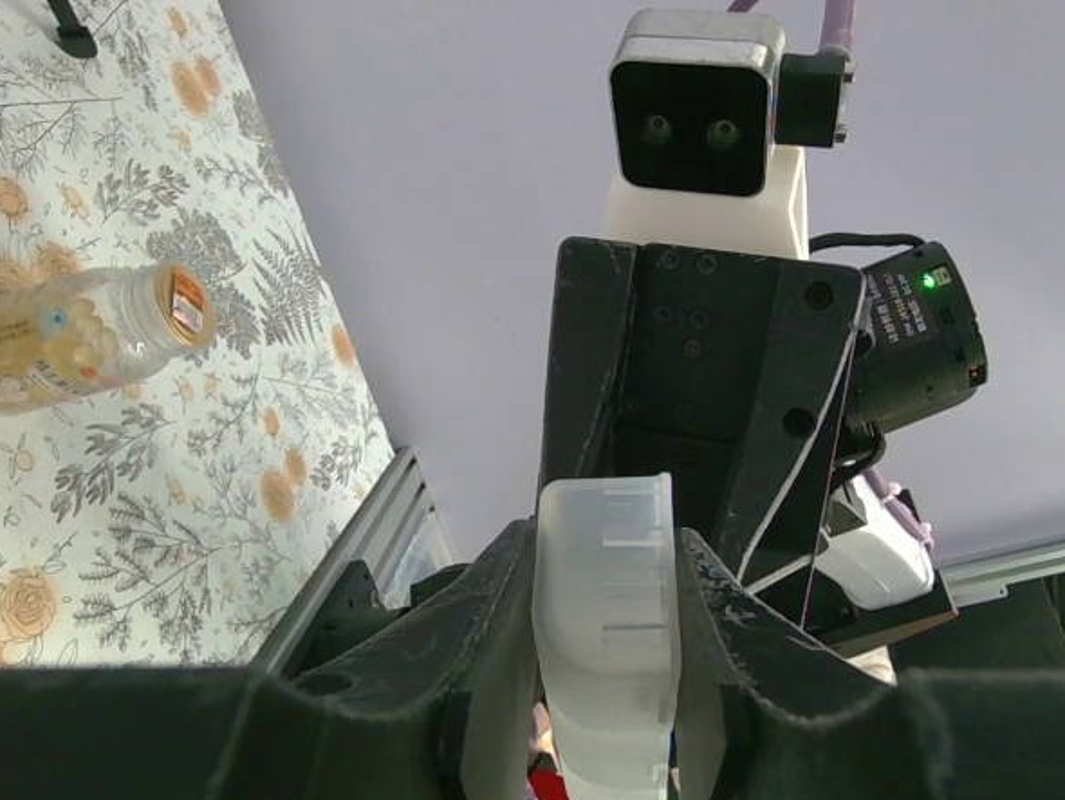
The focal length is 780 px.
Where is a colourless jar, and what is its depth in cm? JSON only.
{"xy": [60, 342], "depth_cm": 31.4}
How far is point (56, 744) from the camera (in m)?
0.03
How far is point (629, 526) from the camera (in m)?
0.13
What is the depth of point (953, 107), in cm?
69.5
